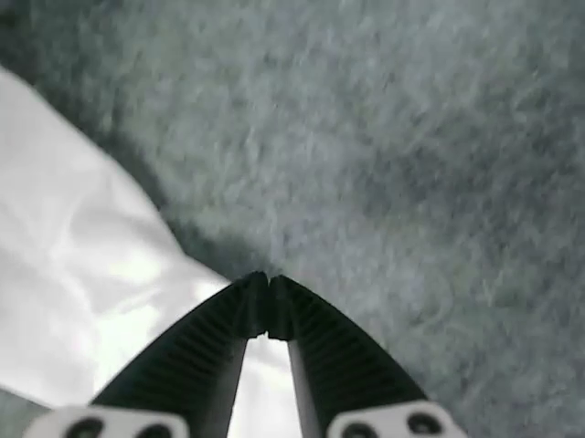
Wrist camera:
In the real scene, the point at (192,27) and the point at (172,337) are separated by 11cm, point to point.
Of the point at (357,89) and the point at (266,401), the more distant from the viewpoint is the point at (266,401).
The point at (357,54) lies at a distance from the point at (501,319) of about 13cm.
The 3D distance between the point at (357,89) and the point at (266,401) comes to 15cm.
